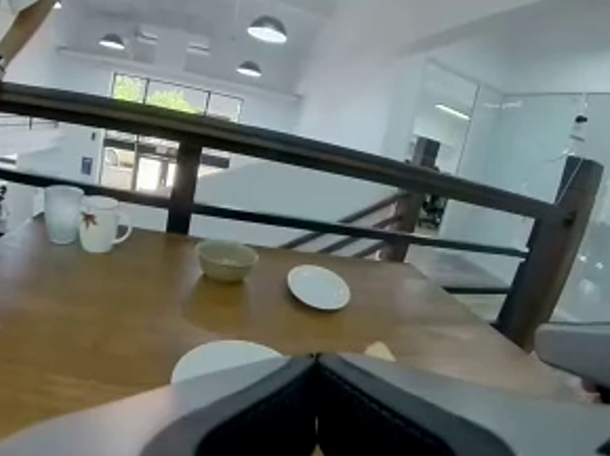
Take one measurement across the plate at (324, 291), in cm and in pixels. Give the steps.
True size ≈ 12.9 cm
Opposite edges: (288, 272), (347, 302)
Apparent size = √((347 − 288)² + (302 − 272)²) = 66 px
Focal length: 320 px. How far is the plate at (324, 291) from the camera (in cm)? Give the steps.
Depth = focal length × true size / apparent size = 320 × 12.9 / 66 = 62.5 cm
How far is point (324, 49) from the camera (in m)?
4.36
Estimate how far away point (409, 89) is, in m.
3.43
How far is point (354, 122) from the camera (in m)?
3.86
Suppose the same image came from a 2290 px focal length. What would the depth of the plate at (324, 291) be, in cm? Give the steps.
Depth = focal length × true size / apparent size = 2290 × 12.9 / 66 = 447.6 cm
